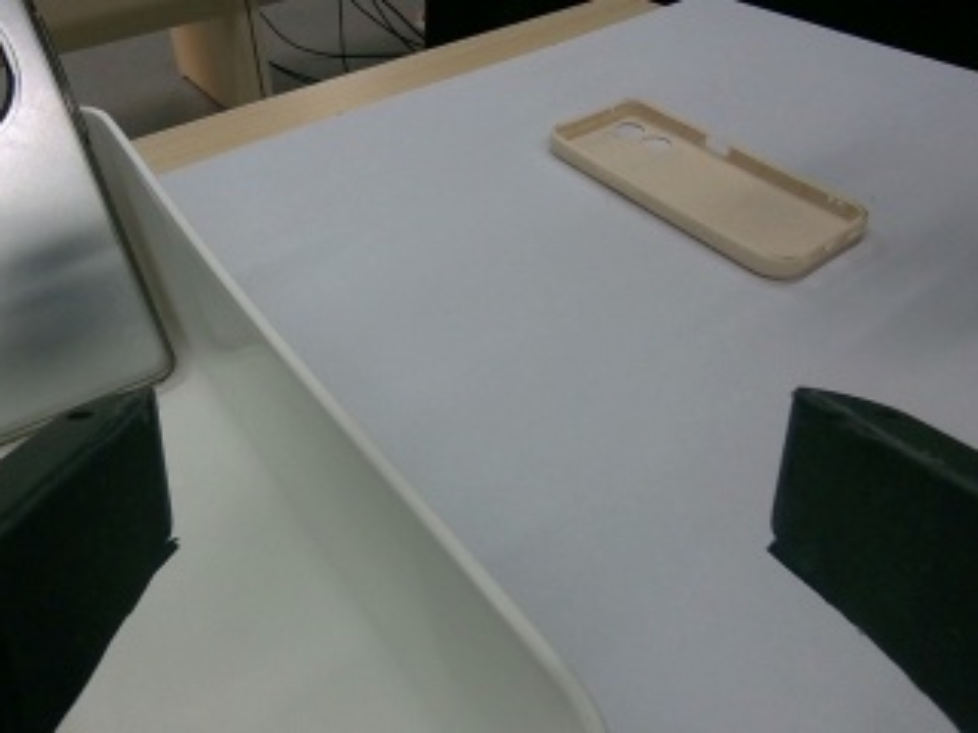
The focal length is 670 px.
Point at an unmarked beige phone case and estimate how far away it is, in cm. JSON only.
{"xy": [780, 224], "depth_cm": 35.0}
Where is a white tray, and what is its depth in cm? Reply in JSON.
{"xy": [322, 618], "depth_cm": 20.5}
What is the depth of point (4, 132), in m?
0.230
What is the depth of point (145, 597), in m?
0.210
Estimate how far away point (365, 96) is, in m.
0.511
